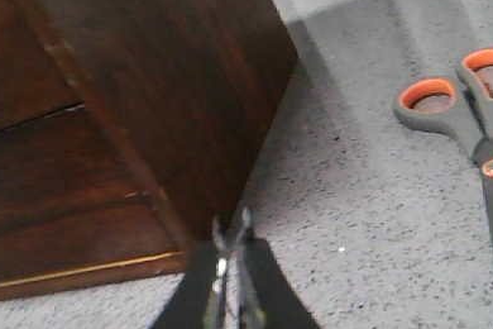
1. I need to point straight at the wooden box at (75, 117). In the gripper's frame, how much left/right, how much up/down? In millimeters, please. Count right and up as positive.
(-75, -38)
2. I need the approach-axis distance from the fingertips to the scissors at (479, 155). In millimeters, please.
180
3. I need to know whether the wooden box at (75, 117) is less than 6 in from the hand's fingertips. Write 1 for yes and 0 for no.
0
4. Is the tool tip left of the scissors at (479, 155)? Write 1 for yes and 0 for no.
1
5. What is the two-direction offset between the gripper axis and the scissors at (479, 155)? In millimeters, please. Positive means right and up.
(125, -55)
